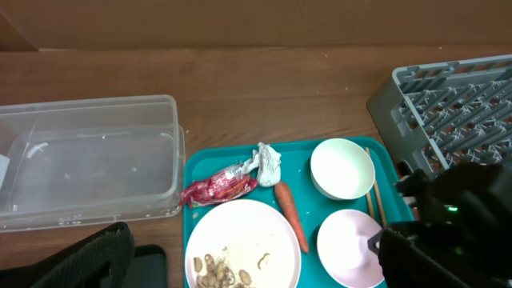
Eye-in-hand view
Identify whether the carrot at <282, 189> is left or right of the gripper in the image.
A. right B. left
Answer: A. right
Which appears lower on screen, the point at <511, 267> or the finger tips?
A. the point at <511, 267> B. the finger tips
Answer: A. the point at <511, 267>
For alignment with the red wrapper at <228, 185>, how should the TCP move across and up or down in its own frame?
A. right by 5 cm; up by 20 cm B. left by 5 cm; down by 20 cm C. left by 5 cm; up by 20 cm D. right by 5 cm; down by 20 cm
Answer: B. left by 5 cm; down by 20 cm
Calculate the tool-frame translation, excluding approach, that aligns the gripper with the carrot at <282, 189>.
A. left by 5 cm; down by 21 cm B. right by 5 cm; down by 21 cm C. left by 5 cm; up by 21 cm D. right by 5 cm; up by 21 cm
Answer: B. right by 5 cm; down by 21 cm
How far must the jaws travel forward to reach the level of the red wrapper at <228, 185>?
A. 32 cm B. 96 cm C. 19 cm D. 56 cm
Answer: A. 32 cm
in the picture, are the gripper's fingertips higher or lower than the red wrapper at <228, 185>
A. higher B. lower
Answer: B. lower
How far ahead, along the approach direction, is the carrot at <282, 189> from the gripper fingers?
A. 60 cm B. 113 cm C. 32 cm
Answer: C. 32 cm
